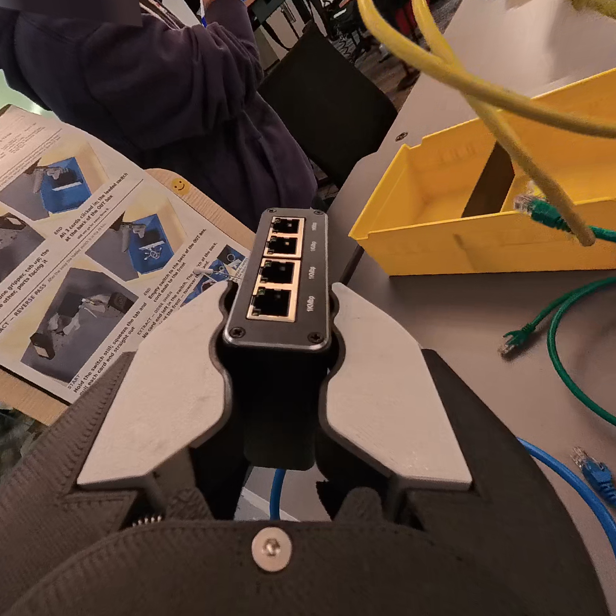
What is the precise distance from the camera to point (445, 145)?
0.546 metres

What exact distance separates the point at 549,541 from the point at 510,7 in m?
1.423

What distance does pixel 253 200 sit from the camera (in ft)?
2.195

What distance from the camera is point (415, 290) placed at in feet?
1.655

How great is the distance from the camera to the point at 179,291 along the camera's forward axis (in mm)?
434

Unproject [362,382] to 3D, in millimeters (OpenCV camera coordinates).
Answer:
(13, 18, 84)

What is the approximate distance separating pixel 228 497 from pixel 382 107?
4.163 feet

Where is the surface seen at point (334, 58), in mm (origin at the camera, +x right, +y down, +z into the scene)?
(83, -815, 1142)

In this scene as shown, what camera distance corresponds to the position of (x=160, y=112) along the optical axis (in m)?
0.512

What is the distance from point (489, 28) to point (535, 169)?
1.178 meters

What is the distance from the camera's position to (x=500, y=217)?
0.360 m

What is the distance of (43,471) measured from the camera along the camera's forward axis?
0.060m

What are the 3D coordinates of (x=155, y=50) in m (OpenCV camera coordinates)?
(-0.214, -0.358, 0.467)

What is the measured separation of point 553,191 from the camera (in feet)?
0.662

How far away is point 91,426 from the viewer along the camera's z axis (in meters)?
0.069

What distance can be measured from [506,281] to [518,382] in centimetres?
13.5

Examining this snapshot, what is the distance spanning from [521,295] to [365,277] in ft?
0.770

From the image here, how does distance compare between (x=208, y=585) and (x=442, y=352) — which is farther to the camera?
(x=442, y=352)

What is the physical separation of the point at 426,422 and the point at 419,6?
21.5 centimetres

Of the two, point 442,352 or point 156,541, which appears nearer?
point 156,541
